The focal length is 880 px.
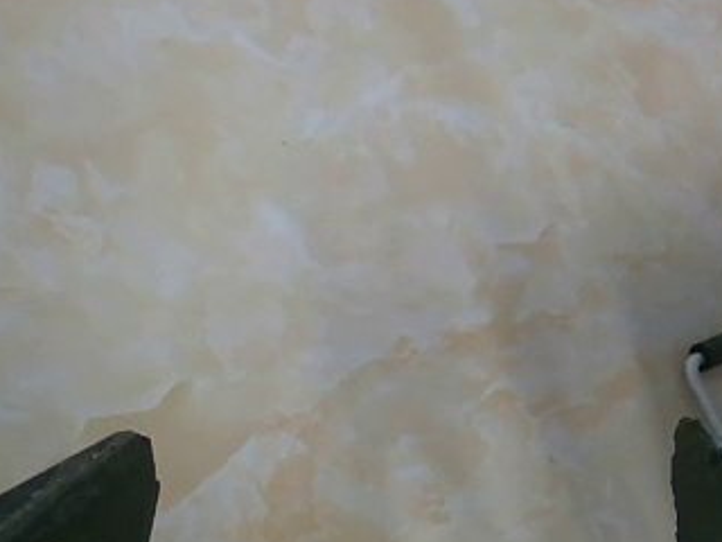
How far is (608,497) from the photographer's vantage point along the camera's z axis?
0.896 feet

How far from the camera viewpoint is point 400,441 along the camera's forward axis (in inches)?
10.09

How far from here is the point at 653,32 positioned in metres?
0.40

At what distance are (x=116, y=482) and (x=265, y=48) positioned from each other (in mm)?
205

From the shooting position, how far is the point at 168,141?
274mm

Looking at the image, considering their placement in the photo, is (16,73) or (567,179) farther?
(567,179)

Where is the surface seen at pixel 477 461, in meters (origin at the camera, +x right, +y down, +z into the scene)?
(0.035, 0.058, 0.262)

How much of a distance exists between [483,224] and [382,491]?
0.10m

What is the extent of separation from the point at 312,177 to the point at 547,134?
10.3 cm

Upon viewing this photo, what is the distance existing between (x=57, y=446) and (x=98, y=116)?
10.1 cm

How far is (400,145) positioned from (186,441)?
13.1 centimetres

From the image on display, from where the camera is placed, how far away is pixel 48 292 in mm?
238

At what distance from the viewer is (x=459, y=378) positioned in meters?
0.27

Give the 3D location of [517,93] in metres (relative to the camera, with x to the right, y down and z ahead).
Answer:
(0.061, -0.068, 0.343)

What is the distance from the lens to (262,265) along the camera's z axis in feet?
0.87

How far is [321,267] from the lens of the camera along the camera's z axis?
10.78 inches

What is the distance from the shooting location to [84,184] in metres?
0.26

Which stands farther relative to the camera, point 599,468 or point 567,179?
point 567,179

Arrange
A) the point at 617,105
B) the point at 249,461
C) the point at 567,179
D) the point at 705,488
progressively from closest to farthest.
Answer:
the point at 705,488, the point at 249,461, the point at 567,179, the point at 617,105

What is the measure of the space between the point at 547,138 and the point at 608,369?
0.309 feet

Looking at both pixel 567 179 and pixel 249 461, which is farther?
pixel 567 179

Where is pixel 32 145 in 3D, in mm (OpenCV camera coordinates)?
(-93, -35, 256)

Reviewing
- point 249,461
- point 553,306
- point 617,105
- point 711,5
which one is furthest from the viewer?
point 711,5
